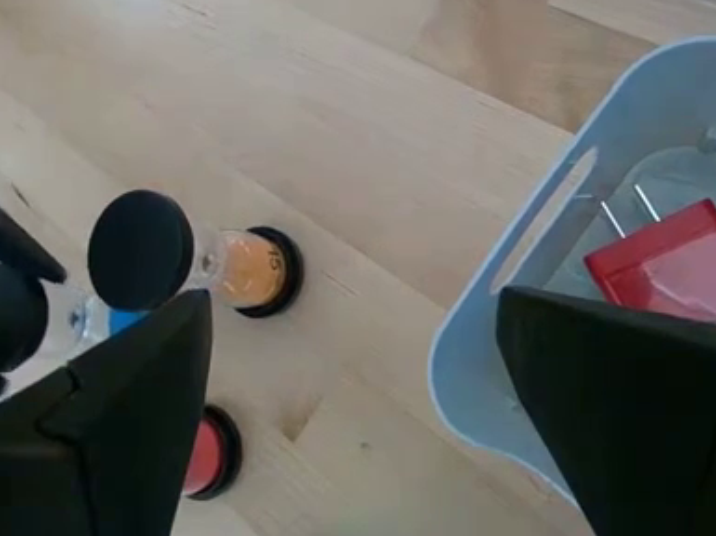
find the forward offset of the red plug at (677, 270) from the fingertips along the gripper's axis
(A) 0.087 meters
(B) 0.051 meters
A

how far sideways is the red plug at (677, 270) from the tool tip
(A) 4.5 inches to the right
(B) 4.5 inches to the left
A

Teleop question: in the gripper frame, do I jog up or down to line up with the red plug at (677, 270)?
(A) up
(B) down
B

